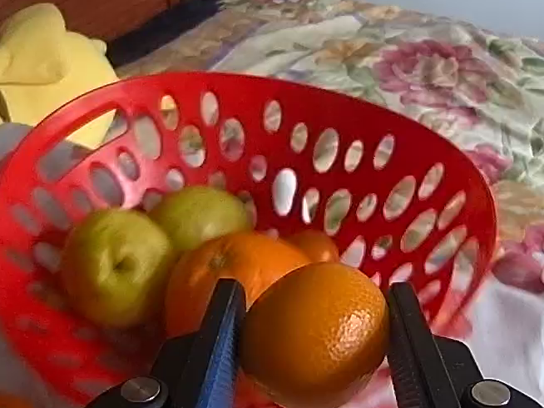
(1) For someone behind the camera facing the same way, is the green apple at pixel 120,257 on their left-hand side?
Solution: Yes
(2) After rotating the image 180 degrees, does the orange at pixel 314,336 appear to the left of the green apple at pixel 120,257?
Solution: Yes
